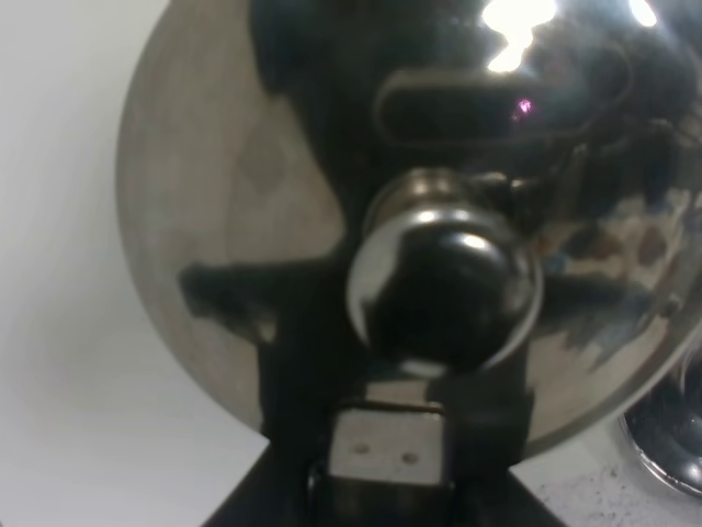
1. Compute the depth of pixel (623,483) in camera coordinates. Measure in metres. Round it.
0.26
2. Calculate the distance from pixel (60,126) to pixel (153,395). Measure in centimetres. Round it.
13
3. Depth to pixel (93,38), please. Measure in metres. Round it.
0.27
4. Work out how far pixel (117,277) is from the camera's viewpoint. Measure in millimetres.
295
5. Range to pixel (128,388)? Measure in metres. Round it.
0.31
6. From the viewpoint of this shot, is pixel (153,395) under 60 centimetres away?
yep
